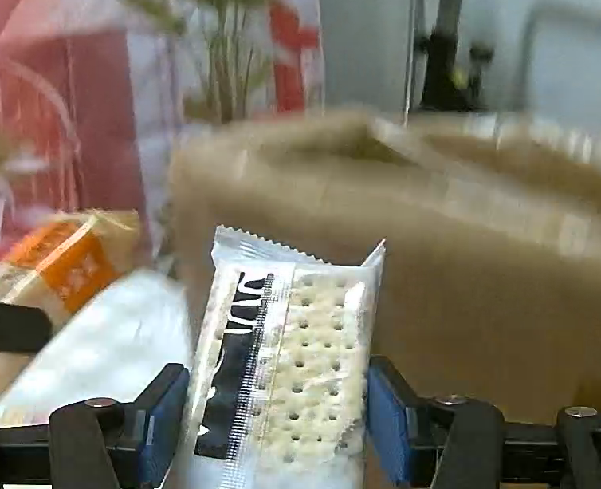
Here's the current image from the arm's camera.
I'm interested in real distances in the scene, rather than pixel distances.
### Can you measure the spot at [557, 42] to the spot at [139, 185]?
1.06 m

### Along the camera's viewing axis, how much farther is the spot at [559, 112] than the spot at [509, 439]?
1.32 m

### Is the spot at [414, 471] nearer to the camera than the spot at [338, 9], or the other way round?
The spot at [414, 471]

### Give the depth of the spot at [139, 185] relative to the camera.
1.10 m

